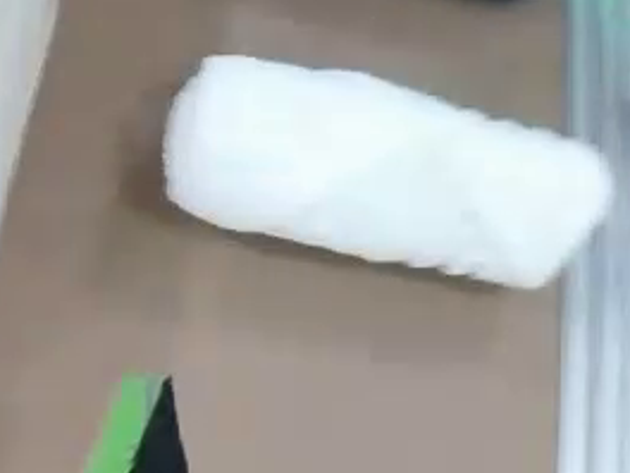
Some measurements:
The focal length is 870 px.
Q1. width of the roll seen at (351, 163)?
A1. Just about 8.7 cm.

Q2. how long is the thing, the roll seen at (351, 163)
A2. I make the roll seen at (351, 163) about 22.1 cm.

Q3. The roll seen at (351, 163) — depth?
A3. Depth: 40.1 cm.

